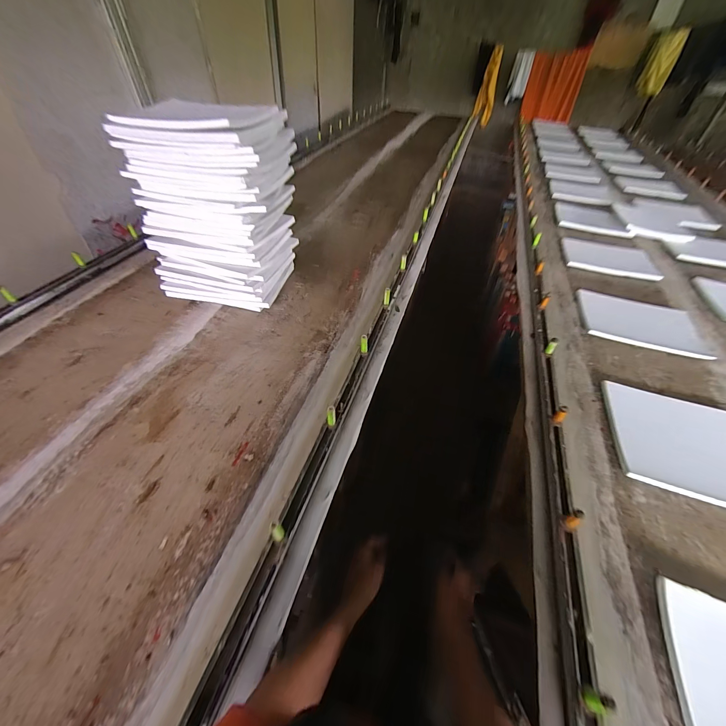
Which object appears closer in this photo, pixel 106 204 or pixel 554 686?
pixel 554 686

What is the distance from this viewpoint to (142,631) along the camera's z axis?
38.3cm

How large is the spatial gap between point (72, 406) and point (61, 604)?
34.9 centimetres

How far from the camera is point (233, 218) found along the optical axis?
2.206 feet

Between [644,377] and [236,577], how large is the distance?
0.893 m

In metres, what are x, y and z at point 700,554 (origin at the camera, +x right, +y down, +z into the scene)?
(0.507, 0.286, 0.472)

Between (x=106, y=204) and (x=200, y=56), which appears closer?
(x=106, y=204)

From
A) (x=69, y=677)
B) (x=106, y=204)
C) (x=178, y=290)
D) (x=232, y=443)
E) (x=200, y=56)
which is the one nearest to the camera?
(x=69, y=677)

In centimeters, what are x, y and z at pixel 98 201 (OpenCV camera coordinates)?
(-99.3, -60.7, 118.2)

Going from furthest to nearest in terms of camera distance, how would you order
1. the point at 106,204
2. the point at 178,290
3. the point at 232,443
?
the point at 106,204 → the point at 178,290 → the point at 232,443

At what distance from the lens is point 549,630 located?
40.0 cm

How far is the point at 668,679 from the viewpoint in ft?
1.232

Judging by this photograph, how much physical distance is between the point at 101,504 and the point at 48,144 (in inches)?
49.81

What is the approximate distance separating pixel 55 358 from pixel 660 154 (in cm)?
310.3

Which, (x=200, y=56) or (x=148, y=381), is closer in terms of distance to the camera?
(x=148, y=381)

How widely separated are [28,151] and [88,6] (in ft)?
1.738

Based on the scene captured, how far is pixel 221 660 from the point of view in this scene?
34.5cm

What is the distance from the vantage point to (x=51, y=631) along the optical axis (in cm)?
37.9

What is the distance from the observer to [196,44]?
1.463 metres

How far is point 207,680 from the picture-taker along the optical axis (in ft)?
1.096

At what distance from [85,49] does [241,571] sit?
1.703 m

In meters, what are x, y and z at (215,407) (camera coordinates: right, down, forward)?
(-0.287, 0.086, 0.613)

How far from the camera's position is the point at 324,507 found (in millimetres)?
488
